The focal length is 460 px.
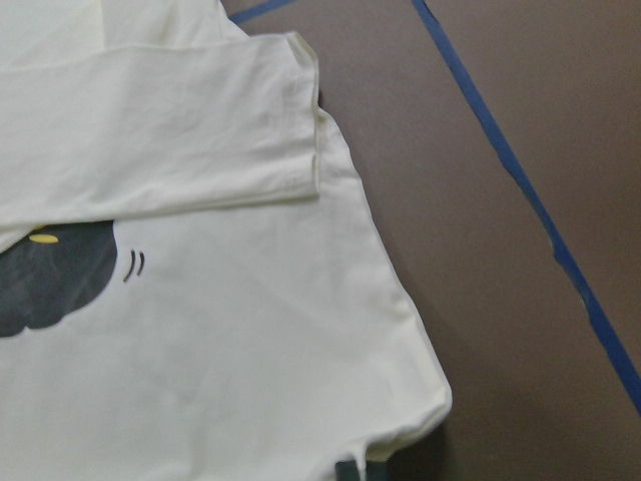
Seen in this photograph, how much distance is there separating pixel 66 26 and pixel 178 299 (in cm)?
25.7

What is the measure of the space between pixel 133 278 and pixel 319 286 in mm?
121

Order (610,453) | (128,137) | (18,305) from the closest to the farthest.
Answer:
(610,453)
(18,305)
(128,137)

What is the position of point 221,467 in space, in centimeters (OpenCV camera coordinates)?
(-5.6, 12.7, 25.8)

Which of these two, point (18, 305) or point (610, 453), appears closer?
point (610, 453)

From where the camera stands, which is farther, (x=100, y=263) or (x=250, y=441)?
(x=100, y=263)

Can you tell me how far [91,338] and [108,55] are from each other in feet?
0.700

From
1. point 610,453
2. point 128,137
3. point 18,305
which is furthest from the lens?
point 128,137

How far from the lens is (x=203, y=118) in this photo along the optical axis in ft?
1.087

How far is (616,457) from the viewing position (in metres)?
0.241

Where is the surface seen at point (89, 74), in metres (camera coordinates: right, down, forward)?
(-0.177, -0.125, 0.352)

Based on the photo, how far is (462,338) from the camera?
10.63 inches

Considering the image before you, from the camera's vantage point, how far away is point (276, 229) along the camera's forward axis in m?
0.297

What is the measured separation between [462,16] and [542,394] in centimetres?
26.2

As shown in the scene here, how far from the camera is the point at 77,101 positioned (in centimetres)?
34.6

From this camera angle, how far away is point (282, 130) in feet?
1.048

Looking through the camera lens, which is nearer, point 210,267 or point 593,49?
point 210,267

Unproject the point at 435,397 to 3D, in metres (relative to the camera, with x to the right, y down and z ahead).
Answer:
(0.060, 0.083, 0.244)

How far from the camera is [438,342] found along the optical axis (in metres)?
0.271

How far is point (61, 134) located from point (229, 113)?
12.5cm

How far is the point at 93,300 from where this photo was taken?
0.976 ft

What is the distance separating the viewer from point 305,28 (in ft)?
1.152

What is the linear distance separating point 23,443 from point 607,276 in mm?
358
